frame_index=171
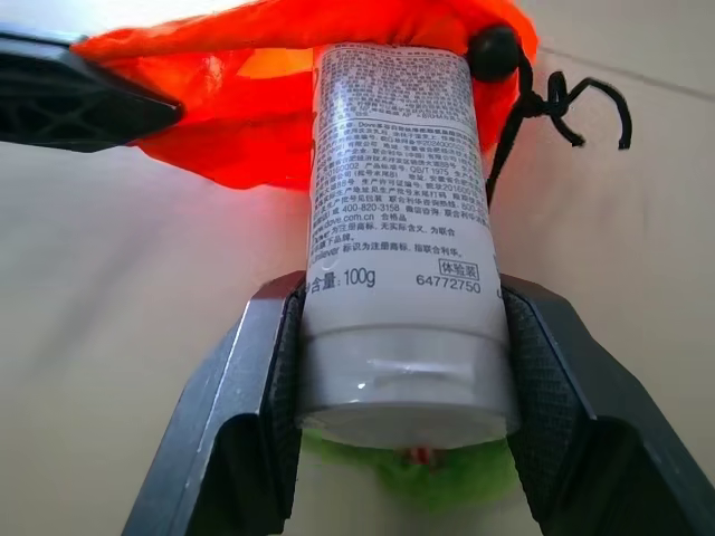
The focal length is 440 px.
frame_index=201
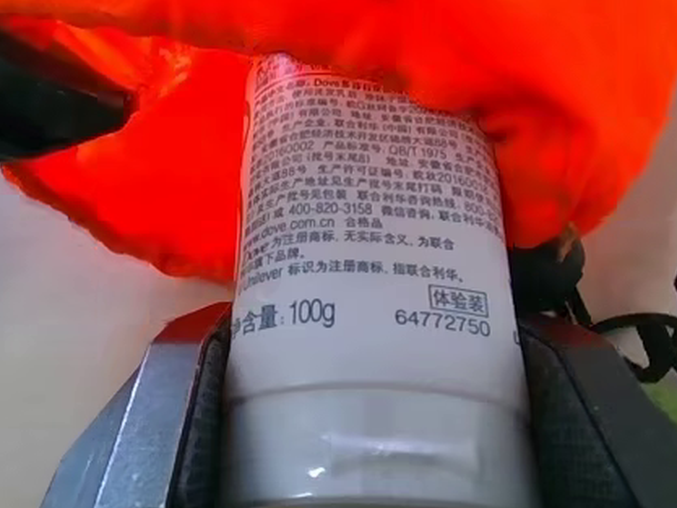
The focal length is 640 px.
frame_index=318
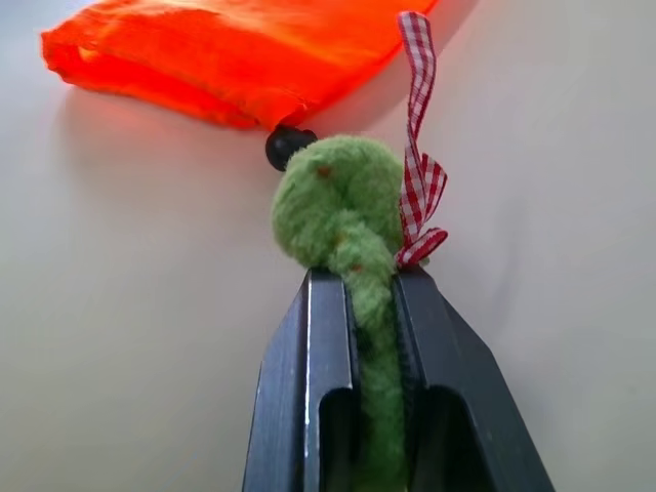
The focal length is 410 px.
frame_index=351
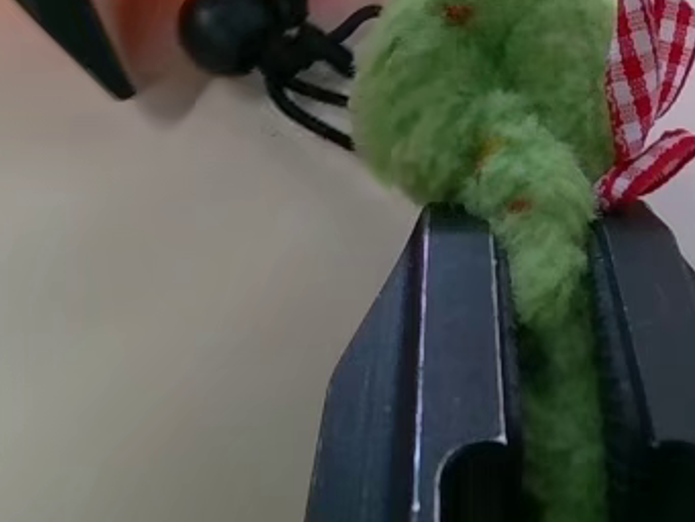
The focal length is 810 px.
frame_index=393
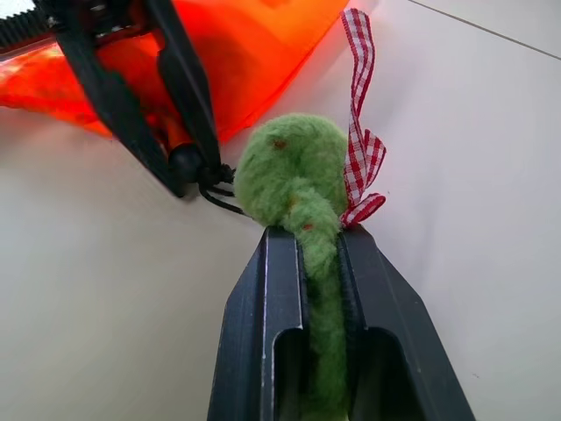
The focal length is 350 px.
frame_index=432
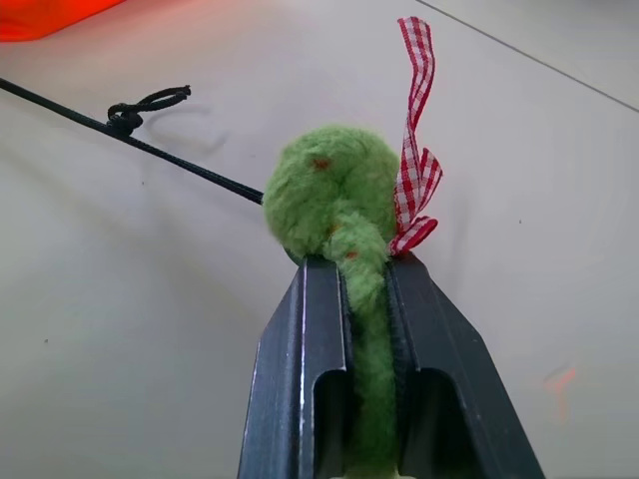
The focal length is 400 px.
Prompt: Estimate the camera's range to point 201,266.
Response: about 4.9 inches

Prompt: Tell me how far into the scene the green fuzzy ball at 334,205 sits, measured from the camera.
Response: about 3.4 inches

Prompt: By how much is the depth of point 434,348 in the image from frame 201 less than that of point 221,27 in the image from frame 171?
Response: 1.8 inches

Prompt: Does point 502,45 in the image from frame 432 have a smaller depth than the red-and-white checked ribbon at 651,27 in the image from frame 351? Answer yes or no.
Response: no

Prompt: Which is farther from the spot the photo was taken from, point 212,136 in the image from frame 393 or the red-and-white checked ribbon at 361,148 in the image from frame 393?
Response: point 212,136 in the image from frame 393

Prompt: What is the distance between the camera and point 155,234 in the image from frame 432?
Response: about 5.1 inches

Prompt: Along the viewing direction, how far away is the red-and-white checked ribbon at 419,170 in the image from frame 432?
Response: about 3.6 inches

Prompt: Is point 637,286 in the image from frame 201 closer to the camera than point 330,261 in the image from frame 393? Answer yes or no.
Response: no

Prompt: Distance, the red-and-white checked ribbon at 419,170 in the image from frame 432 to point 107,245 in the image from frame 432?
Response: about 3.9 inches

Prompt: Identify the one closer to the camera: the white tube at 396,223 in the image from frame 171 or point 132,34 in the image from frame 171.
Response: the white tube at 396,223 in the image from frame 171

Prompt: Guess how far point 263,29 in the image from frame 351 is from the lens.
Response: about 5.3 inches

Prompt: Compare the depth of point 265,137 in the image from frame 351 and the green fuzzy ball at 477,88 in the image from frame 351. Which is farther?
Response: point 265,137 in the image from frame 351

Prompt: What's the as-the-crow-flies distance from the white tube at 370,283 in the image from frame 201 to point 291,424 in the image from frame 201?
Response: about 0.8 inches

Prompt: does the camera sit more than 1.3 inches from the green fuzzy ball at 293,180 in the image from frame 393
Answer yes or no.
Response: yes

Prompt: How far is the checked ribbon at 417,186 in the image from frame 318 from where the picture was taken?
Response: about 3.5 inches

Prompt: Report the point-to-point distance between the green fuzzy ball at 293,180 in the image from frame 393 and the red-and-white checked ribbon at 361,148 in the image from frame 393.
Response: about 0.8 inches

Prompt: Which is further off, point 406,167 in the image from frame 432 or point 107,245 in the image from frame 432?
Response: point 107,245 in the image from frame 432

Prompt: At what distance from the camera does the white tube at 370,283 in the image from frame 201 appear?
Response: about 3.0 inches

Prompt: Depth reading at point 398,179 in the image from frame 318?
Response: about 3.5 inches

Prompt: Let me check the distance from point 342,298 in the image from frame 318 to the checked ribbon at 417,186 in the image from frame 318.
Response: about 1.3 inches

